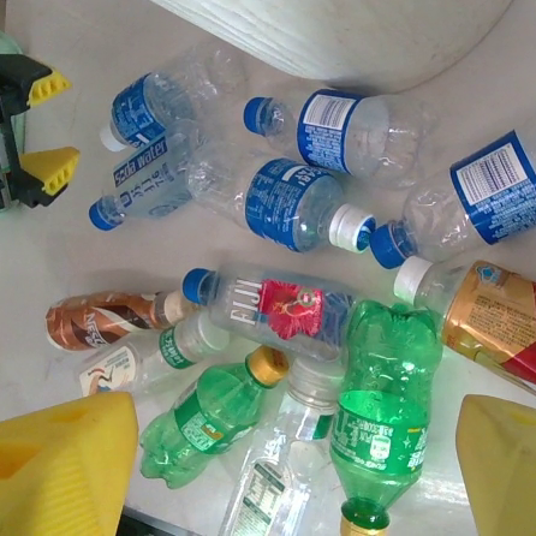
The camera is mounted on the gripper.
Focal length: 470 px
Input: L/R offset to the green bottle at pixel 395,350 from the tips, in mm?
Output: Something like 63 mm right.
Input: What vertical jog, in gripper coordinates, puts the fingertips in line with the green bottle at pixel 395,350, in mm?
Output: It's 119 mm down.
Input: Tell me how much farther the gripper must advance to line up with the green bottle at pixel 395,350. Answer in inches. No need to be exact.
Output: That'd be 7 in.
